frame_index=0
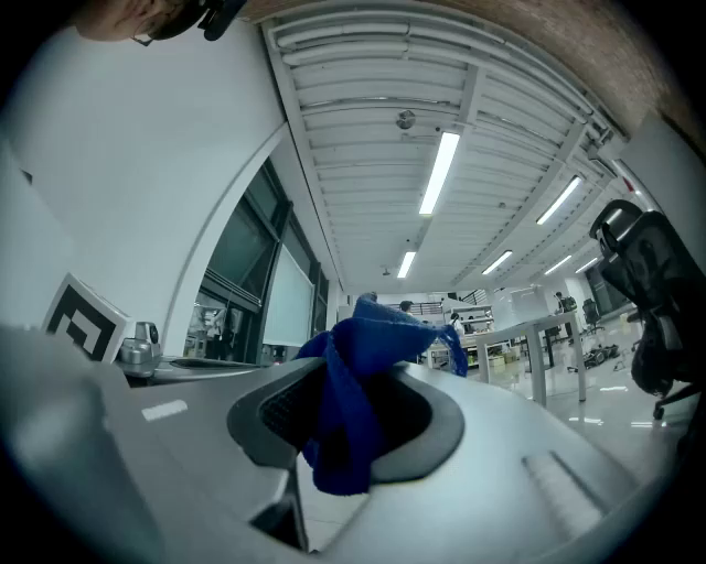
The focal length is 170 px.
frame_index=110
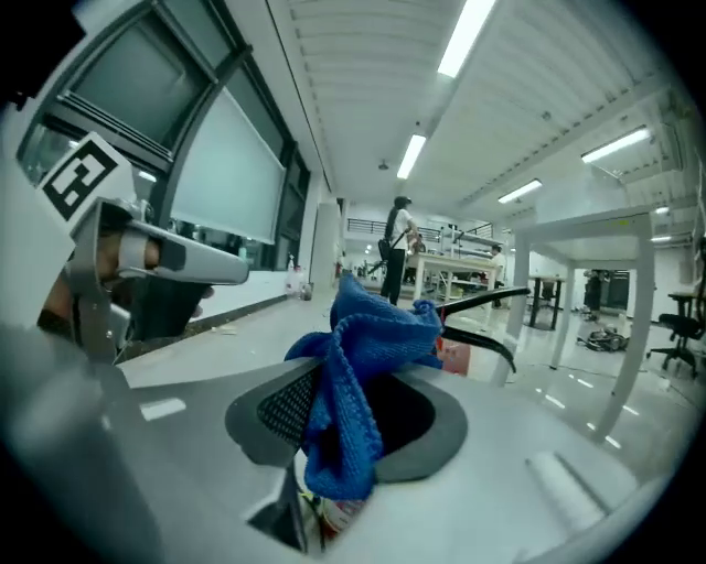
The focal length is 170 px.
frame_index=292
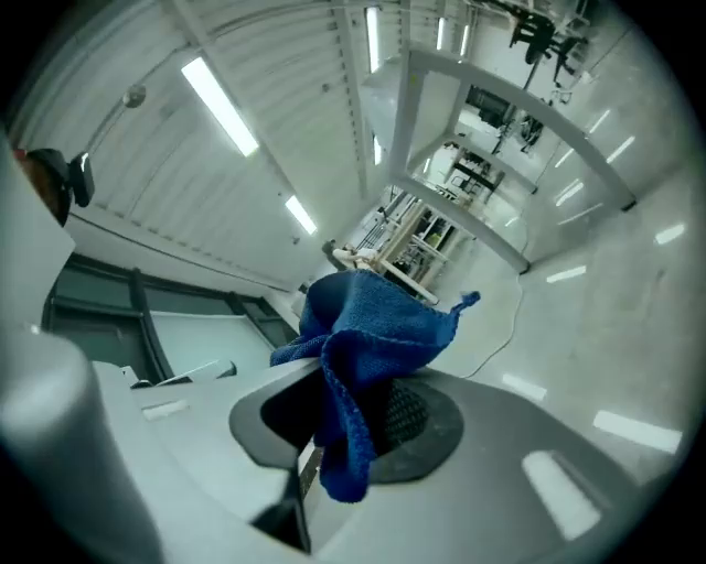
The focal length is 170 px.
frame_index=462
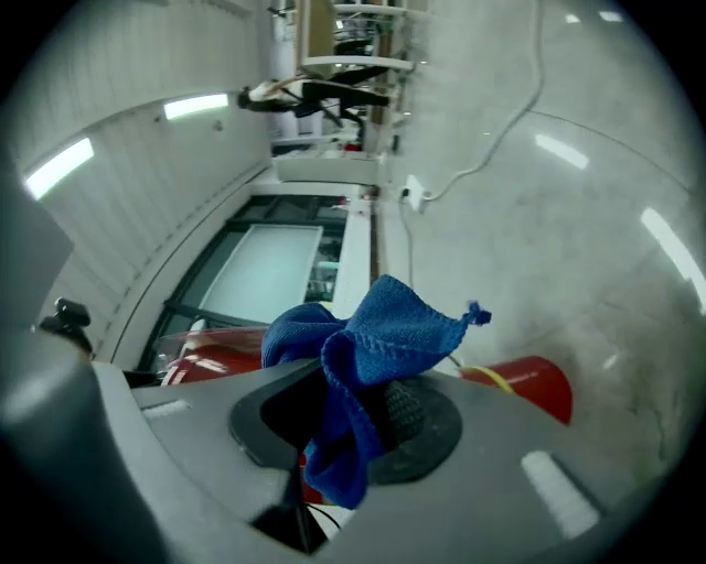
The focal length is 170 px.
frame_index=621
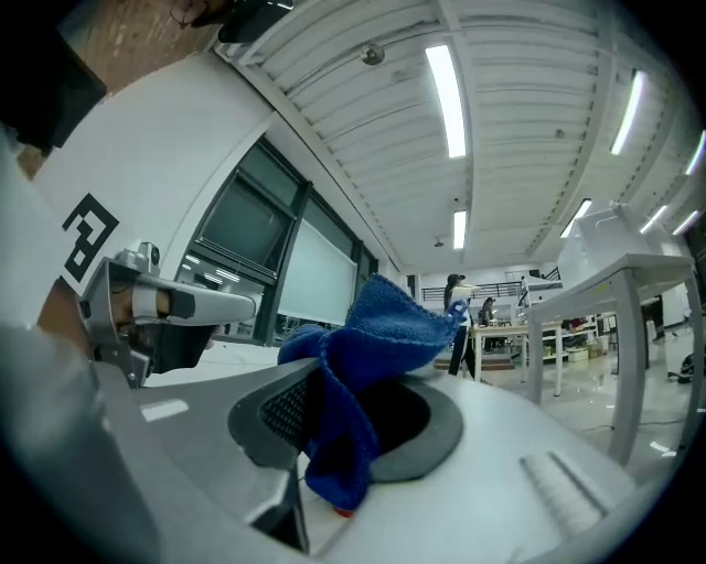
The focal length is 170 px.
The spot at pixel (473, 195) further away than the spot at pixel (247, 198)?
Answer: Yep
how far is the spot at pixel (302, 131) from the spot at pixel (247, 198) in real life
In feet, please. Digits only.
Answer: 3.3
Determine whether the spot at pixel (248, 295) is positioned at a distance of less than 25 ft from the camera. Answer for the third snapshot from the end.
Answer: Yep
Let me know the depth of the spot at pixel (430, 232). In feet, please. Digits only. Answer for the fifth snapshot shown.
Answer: 10.5
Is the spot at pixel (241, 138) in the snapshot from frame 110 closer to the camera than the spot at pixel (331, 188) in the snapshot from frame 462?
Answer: Yep
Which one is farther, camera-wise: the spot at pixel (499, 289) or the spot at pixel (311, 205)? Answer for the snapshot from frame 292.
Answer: spot at pixel (311, 205)
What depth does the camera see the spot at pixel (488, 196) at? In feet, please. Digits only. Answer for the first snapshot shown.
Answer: 6.8
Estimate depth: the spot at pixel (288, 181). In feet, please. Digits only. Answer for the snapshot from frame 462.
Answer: 8.8
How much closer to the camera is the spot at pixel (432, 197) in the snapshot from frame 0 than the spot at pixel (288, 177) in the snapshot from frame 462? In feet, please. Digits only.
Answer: 2.4
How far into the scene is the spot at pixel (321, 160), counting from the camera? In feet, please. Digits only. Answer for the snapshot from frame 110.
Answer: 9.0
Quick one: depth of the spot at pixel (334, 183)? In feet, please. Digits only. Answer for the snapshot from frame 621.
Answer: 7.0
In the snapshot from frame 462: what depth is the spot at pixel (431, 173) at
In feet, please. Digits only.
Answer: 1.8
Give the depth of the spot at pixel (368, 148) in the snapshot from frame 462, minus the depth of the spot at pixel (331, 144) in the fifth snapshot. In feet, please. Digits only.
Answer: 3.7
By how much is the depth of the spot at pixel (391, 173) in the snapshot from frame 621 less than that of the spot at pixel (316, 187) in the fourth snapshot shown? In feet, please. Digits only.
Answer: 2.0
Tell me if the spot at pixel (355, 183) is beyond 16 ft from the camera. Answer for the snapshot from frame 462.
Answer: Nope
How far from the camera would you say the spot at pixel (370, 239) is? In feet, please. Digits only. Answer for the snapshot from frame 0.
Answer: 10.5
